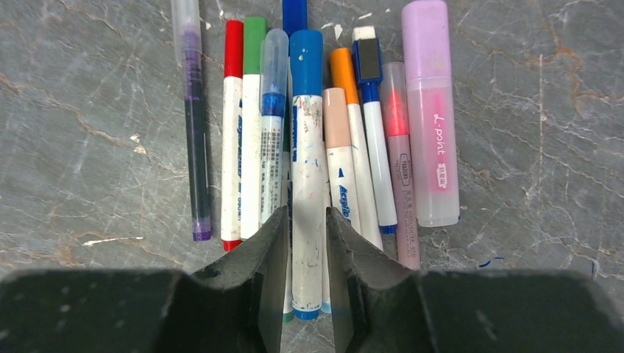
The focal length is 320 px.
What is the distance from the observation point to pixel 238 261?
0.08m

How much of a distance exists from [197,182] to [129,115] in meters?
0.06

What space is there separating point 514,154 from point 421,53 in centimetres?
8.1

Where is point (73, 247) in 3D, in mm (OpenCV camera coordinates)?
(-133, 39, 177)

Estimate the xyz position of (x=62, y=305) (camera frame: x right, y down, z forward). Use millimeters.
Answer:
(-25, 13, 32)

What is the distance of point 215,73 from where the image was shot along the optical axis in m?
0.17

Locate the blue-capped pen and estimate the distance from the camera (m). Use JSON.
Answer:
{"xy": [307, 146], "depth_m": 0.152}

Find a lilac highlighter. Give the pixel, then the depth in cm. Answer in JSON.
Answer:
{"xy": [430, 110], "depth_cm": 16.2}

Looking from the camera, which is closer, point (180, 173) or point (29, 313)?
point (29, 313)

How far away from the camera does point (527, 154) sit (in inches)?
7.10

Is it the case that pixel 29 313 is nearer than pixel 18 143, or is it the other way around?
pixel 29 313

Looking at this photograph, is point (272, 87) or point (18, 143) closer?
point (272, 87)

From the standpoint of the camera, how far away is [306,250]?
15.5 centimetres

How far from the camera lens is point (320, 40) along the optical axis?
0.15 m

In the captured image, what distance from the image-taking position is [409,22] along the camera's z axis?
161 millimetres

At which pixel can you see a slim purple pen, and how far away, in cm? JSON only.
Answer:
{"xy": [193, 125], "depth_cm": 17.0}

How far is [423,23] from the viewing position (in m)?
0.16

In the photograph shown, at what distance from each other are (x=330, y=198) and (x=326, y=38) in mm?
89

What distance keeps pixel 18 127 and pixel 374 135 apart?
196 mm

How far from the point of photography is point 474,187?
0.591 ft
